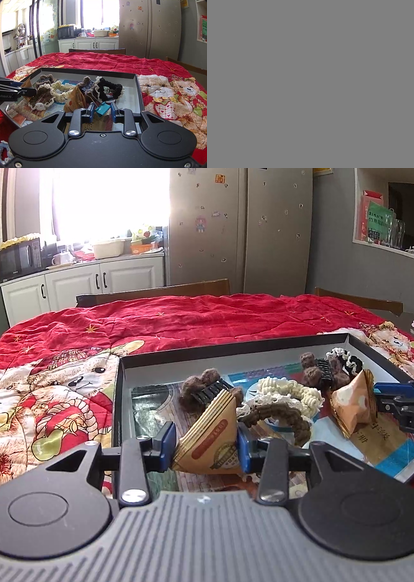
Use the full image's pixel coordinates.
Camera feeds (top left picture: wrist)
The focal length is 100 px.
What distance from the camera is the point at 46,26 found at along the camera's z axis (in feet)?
5.238

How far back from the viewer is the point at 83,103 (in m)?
0.156

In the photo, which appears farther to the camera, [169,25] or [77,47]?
[77,47]

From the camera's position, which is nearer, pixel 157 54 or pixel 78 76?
pixel 78 76

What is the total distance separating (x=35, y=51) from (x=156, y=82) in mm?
1989

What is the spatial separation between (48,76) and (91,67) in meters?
0.181

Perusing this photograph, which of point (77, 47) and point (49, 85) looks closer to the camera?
point (49, 85)

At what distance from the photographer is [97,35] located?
1704 mm

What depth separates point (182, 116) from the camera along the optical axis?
0.147 metres

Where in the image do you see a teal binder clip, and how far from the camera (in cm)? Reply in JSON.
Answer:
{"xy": [102, 109], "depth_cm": 13.5}

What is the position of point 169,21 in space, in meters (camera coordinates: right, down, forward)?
(0.896, -0.811, 0.870)

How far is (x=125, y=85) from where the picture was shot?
249 mm

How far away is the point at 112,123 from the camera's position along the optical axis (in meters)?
0.150

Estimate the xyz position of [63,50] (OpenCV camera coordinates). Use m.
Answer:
(-0.886, -0.690, 1.952)

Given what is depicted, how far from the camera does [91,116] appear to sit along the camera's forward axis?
94mm

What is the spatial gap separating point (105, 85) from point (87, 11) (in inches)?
93.85

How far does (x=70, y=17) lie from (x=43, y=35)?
0.840 metres

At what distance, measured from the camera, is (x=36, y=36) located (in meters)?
1.384
